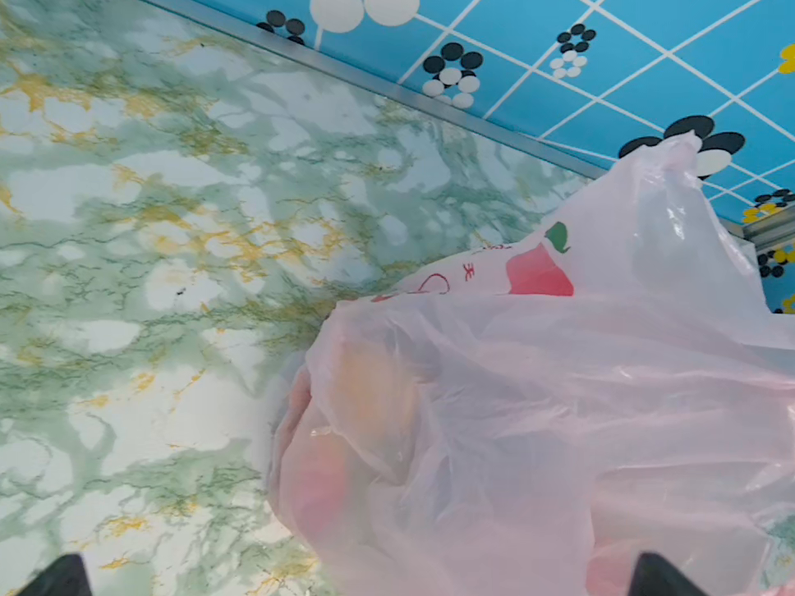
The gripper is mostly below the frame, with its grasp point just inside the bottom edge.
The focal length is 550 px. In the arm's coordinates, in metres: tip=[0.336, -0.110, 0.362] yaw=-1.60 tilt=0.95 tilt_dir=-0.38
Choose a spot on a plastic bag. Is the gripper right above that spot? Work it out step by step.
Plastic bag: pixel (554, 413)
Where the gripper would land: (130, 537)
Gap right in the image ≈ 0.140 m
Gap up in the image ≈ 0.050 m
Image right, in the arm's axes = (cos(yaw), sin(yaw)) = (cos(-1.60), sin(-1.60)) = (-0.029, -1.000)
Image up, in the arm's axes = (-sin(yaw), cos(yaw)) = (1.000, -0.029)
Move = gap right × image right + gap up × image up = 0.140 × (-0.029, -1.000) + 0.050 × (1.000, -0.029) = (0.046, -0.141) m
New position = tip + move = (0.336, -0.110) + (0.046, -0.141) = (0.382, -0.251) m
Length of the move = √(0.046² + (-0.141)²) = 0.148 m
Lined up (within 0.02 m)? 0.148 ≥ 0.02, so no
